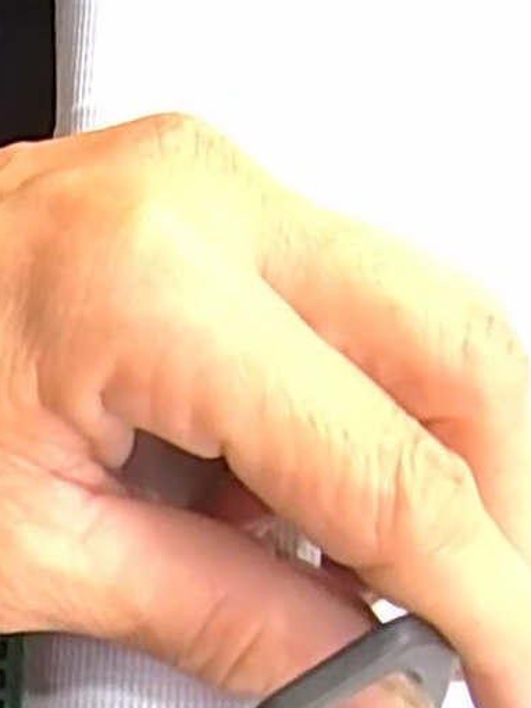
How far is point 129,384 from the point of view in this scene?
0.121 meters

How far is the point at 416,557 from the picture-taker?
0.402ft

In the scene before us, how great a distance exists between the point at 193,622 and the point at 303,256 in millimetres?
46

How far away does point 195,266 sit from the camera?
0.119 m

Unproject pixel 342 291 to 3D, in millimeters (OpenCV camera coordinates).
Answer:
(9, -8, 132)

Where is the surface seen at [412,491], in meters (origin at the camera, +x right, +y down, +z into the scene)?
(0.016, 0.015, 0.123)

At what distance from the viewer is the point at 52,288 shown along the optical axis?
11.9 centimetres

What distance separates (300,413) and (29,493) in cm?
3.6

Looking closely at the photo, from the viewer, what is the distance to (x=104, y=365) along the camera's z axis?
0.394 ft

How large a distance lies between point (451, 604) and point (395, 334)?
0.030m

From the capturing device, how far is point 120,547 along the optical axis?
0.449ft

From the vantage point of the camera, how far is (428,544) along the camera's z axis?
12.3cm

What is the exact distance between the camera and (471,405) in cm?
13.2

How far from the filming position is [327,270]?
5.20 inches

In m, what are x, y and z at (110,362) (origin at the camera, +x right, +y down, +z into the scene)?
(-0.017, 0.001, 0.120)

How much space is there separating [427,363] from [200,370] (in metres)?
0.029
